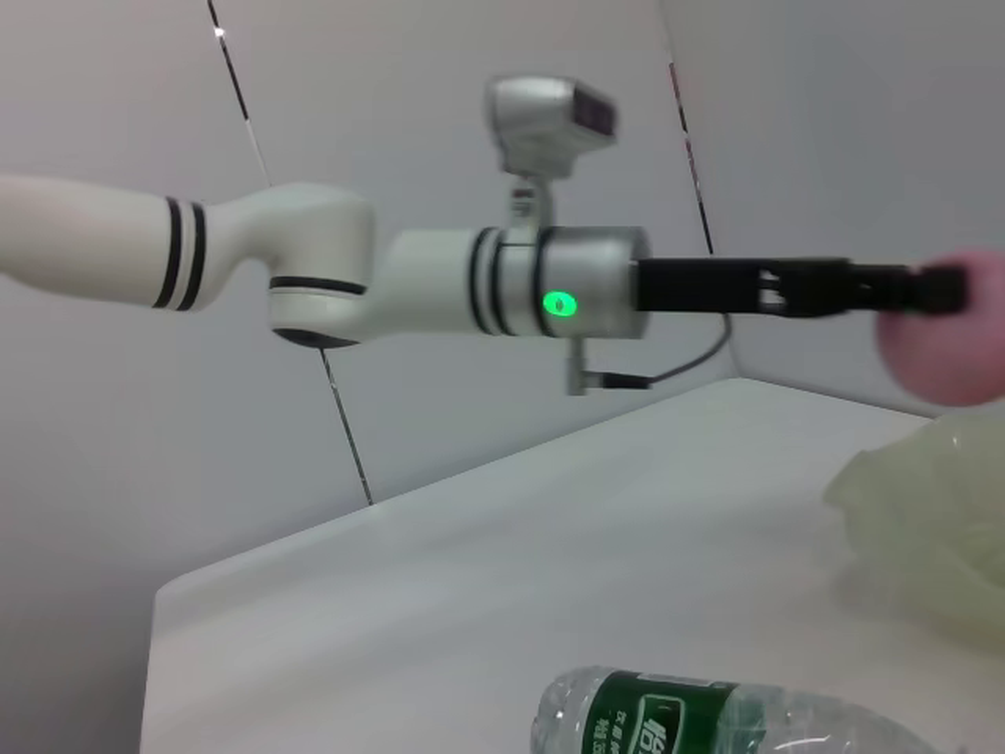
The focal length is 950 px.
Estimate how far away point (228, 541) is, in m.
0.873
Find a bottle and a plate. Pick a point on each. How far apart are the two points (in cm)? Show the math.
Bottle: pixel (705, 721), depth ≈ 34.6 cm
Plate: pixel (927, 512), depth ≈ 52.6 cm
Offset across the image ≈ 16.5 cm
Depth offset = 52.6 − 34.6 = 18.0 cm
Distance = √(offset across the image² + depth offset²) = √(16.5² + 18.0²) = 24.4 cm
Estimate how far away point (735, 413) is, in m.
0.878
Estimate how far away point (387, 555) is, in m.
0.756
